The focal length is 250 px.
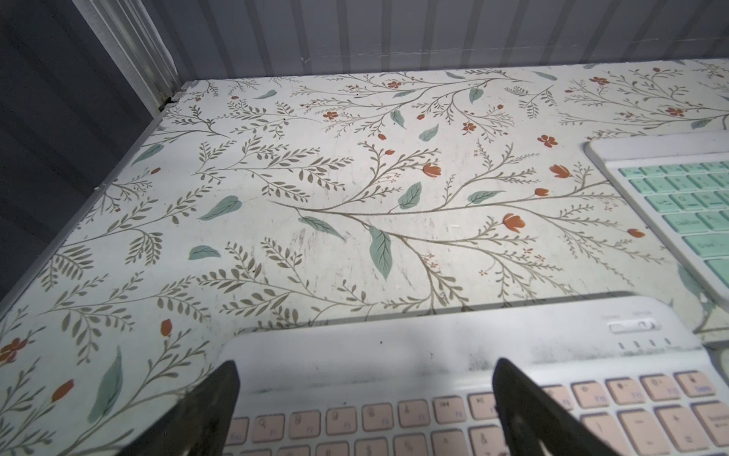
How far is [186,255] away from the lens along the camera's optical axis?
17.9 centimetres

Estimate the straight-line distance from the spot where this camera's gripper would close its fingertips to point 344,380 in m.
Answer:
0.043

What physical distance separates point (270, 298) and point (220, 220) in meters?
0.080

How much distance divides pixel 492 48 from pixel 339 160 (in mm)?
288

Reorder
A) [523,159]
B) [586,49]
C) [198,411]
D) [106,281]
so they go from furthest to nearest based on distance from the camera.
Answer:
[586,49] → [523,159] → [106,281] → [198,411]

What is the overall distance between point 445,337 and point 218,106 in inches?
12.82

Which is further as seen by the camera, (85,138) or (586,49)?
(586,49)

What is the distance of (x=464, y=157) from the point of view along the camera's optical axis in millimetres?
229

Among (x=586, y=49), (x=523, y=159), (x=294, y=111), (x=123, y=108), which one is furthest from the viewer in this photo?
(x=586, y=49)

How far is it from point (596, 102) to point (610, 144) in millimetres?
84

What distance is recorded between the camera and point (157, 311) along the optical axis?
156 mm

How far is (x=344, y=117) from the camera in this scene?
10.76 inches

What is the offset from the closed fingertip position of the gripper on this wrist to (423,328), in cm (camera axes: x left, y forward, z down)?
(-3.3, 4.3, 0.1)

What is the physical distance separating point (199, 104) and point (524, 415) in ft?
1.258

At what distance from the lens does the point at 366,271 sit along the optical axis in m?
0.167

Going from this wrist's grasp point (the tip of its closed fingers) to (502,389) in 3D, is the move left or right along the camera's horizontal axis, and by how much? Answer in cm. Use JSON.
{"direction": "right", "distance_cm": 4.8}

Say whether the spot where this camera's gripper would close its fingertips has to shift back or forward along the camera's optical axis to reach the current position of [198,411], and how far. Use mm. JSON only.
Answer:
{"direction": "back", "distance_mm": 23}

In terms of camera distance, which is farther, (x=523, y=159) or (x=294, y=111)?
(x=294, y=111)

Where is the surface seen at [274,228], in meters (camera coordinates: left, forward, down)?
(0.066, 0.190, 0.001)

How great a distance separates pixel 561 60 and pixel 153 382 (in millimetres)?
541

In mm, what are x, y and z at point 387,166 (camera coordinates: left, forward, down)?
(-21, 226, -51)

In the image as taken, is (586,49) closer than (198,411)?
No

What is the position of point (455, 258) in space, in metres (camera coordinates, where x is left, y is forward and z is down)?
(-0.061, 0.169, 0.020)

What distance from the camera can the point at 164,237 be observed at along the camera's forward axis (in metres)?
0.189

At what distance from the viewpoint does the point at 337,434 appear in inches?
4.65

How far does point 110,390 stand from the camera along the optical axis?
133mm

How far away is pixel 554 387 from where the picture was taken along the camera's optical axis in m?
0.124
